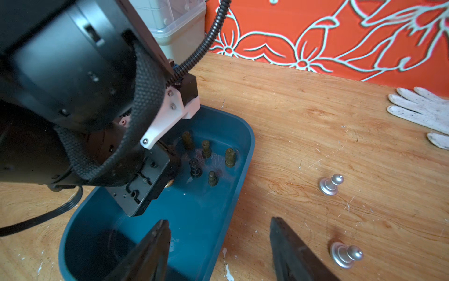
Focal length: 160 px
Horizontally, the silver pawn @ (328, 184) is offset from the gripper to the right.
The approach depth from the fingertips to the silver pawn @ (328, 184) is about 12 centimeters.
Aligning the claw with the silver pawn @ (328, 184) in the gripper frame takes 16 centimeters right and 8 centimeters down.
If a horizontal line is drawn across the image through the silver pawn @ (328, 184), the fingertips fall below it.
